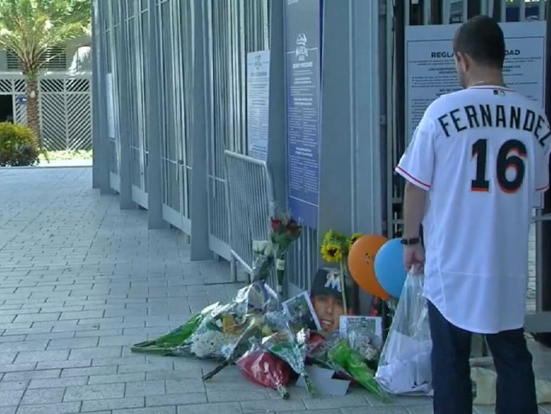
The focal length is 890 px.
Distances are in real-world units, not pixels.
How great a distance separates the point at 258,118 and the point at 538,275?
2.50 meters

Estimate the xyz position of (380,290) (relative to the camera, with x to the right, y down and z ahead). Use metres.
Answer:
(0.61, 0.48, 5.19)

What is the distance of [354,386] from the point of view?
5.15 meters

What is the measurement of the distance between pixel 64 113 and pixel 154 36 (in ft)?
59.2

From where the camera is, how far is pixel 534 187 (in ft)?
12.4

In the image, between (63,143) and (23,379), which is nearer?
(23,379)

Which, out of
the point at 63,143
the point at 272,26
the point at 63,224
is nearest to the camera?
the point at 272,26

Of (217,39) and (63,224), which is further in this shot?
(63,224)

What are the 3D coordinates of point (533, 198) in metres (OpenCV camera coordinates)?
(1.13, -0.04, 3.93)

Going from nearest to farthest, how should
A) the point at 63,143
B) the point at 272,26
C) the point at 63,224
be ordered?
the point at 272,26 < the point at 63,224 < the point at 63,143

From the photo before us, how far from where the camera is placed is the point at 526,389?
12.4 feet

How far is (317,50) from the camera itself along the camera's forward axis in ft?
19.2

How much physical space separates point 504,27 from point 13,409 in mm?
3607

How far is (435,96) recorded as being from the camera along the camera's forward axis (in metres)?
5.43

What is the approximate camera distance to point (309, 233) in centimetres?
629

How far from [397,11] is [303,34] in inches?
32.5

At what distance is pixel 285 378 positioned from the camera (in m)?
5.14

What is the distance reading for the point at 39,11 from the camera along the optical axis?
25587mm

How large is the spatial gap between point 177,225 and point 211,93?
8.13ft

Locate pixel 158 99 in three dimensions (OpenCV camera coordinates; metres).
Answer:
(-1.51, -1.38, 11.45)

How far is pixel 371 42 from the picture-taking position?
18.0 ft

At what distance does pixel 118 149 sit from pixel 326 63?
956 cm

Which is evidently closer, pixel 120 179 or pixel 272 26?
pixel 272 26
